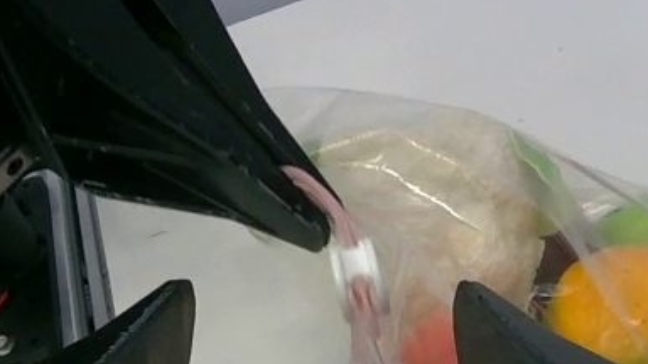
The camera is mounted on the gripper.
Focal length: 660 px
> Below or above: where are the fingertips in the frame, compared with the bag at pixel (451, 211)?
Below
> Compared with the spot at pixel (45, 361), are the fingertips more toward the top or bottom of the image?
Top
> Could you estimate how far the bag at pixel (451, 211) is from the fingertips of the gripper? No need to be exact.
About 4in
